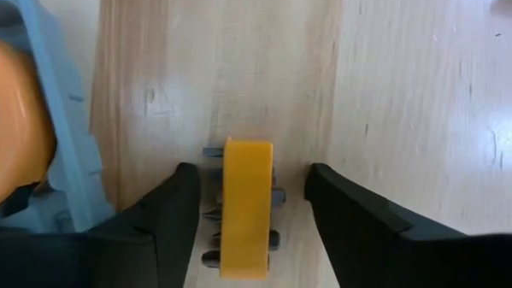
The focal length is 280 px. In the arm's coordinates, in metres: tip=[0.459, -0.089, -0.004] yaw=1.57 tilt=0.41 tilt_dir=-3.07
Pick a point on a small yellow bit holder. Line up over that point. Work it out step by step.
Small yellow bit holder: pixel (245, 207)
Going straight down, the gripper lands at: (265, 181)
Offset right in the image ≈ -0.008 m
Offset up in the image ≈ -0.006 m
Image right, in the arm's axes = (cos(yaw), sin(yaw)) = (cos(1.57), sin(1.57)) = (0.001, 1.000)
Image up, in the arm's axes = (-sin(yaw), cos(yaw)) = (-1.000, 0.001)
Move = offset right × image right + offset up × image up = -0.008 × (0.001, 1.000) + (-0.006) × (-1.000, 0.001) = (0.006, -0.008) m
Goal = tip + move = (0.459, -0.089) + (0.006, -0.008) = (0.465, -0.097) m
Distance to move = √(0.006² + (-0.008)²) = 0.010 m
Already lined up (within 0.02 m)? 0.010 < 0.02, so yes
